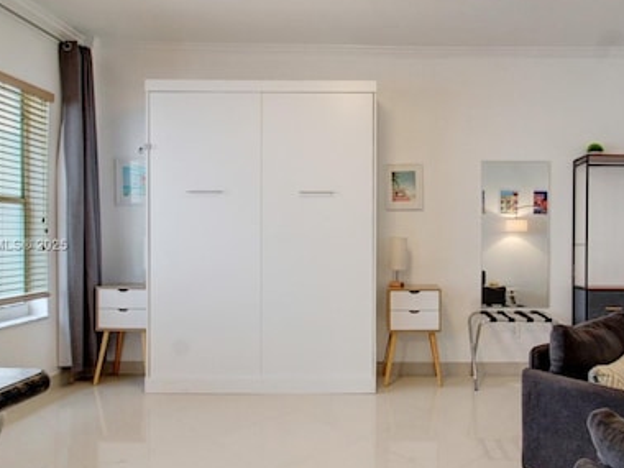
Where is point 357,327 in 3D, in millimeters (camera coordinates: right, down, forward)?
(357, 714, 3640)

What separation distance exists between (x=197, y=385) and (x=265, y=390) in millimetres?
506

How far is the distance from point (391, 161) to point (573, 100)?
1.65 meters

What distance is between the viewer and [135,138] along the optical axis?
14.2 feet

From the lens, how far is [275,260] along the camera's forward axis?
372 cm

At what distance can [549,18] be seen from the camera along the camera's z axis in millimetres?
3347

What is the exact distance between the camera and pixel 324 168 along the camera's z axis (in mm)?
3658

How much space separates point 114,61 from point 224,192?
1609 mm

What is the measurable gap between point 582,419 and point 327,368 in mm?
2128

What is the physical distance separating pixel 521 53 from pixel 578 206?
139 cm

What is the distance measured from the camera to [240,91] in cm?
372

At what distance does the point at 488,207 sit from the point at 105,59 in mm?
3440

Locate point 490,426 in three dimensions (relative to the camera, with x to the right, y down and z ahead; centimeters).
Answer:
(113, 121, 288)

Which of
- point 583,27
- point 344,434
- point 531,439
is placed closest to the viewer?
point 531,439

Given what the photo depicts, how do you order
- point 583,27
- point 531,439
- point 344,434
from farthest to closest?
point 583,27 > point 344,434 > point 531,439

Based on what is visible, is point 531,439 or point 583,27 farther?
point 583,27

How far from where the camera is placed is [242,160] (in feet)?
12.3

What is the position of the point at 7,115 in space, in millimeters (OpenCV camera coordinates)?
(-2019, -792, 3631)

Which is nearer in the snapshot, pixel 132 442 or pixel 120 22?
pixel 132 442

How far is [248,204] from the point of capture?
12.2ft

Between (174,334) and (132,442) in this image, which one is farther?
(174,334)

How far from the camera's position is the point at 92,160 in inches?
160

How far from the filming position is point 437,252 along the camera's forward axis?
158 inches
